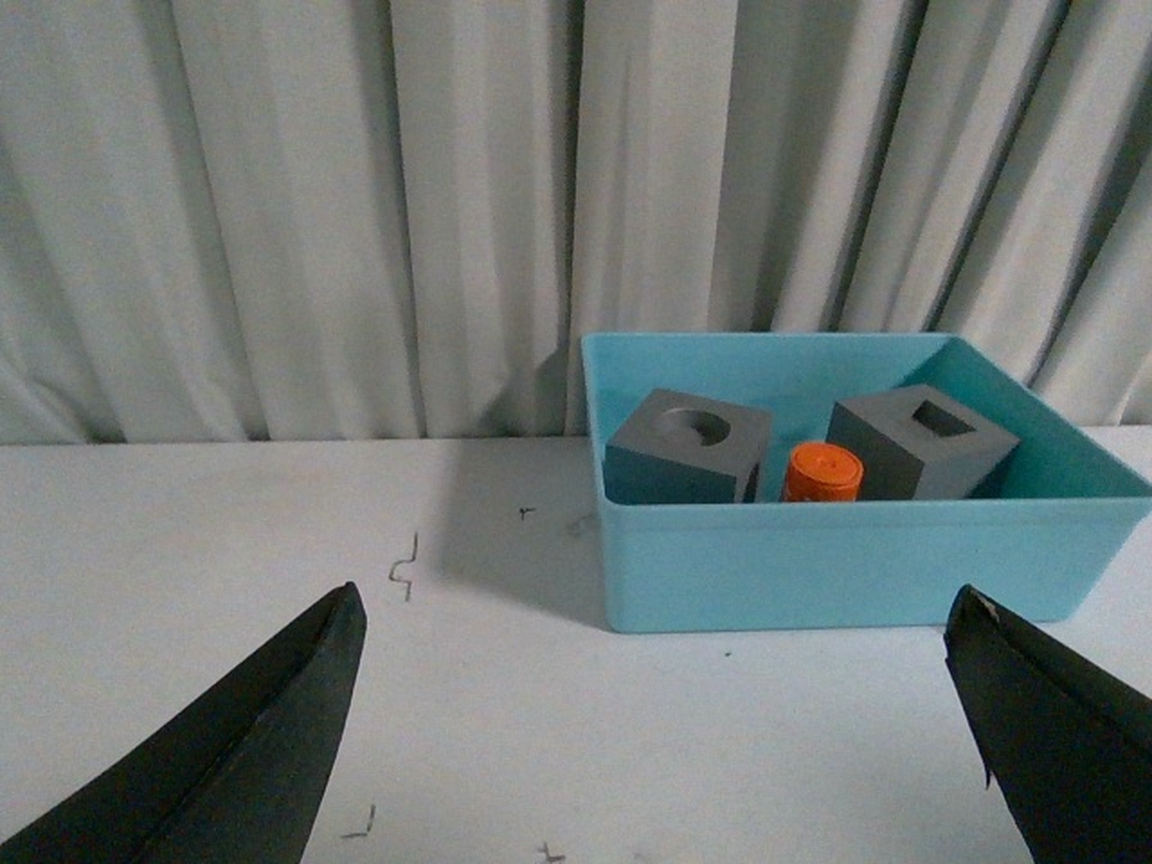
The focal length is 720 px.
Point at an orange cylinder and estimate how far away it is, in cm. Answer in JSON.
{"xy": [825, 472], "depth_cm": 44.7}
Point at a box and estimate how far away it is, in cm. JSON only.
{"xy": [765, 566], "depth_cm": 40.4}
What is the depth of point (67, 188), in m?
0.49
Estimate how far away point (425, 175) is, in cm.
49.3
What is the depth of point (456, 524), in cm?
52.7
